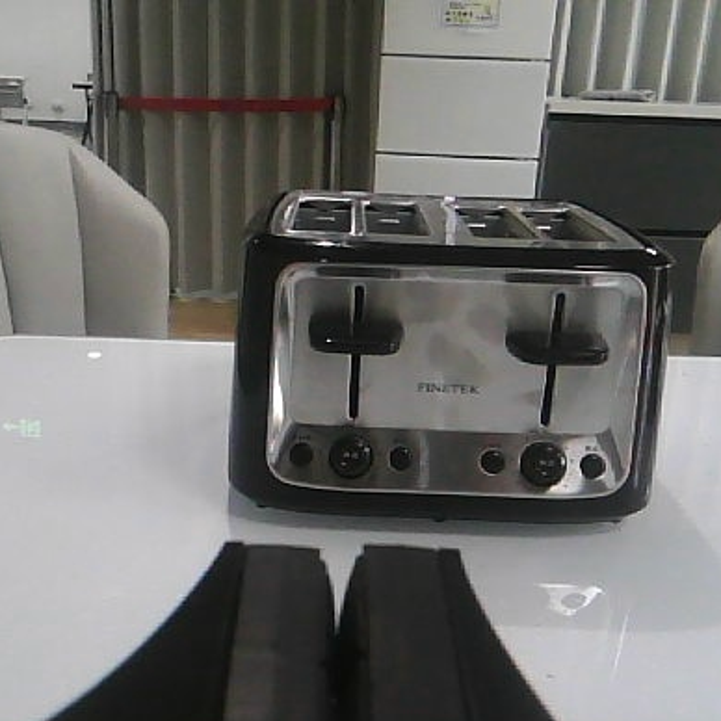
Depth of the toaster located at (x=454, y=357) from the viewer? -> Roughly 53.3 cm.
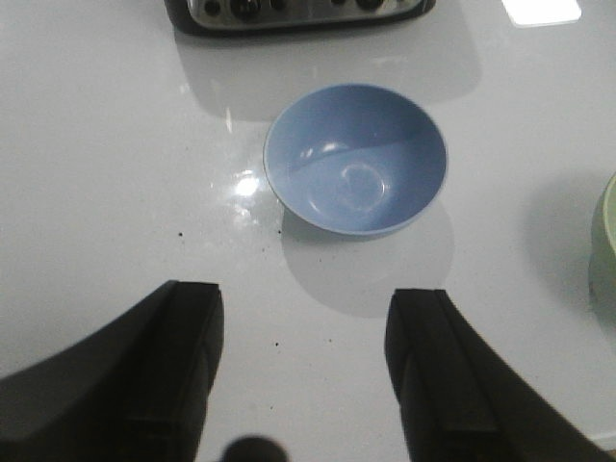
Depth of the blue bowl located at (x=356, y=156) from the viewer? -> Roughly 39.7 cm.
